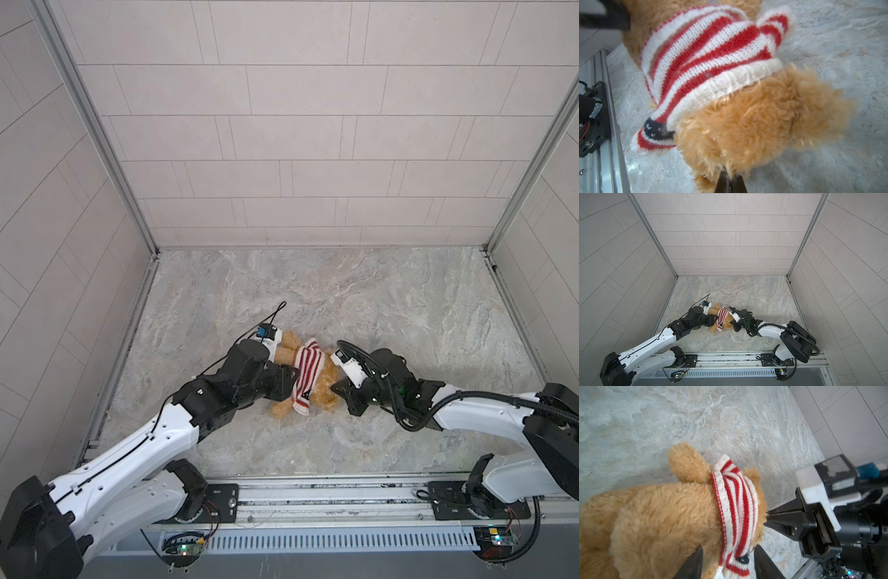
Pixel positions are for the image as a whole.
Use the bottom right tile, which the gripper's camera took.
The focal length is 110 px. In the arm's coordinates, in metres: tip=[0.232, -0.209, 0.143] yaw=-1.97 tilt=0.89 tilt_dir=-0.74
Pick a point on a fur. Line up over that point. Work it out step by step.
Fur: at (662, 519)
Spot straight below the gripper: (717, 547)
Offset right in the picture ~ -0.056 m
Offset up in the picture ~ 0.025 m
Picture right, in the arm's axes = (cos(yaw), sin(yaw)) = (cos(-1.97), sin(-1.97)) = (-0.389, -0.921)
Picture up, in the arm's axes = (-sin(yaw), cos(yaw)) = (0.921, -0.389)
Move = offset right * picture right + offset up * picture up = -0.056 * (-0.389, -0.921) + 0.025 * (0.921, -0.389) = (0.045, 0.042) m
Target = tip + move = (0.232, -0.209) + (0.045, 0.042) = (0.277, -0.167) m
Distance to move = sqrt(0.045**2 + 0.042**2) = 0.062 m
Lined up to begin with (within 0.02 m)? 0.062 >= 0.02, so no
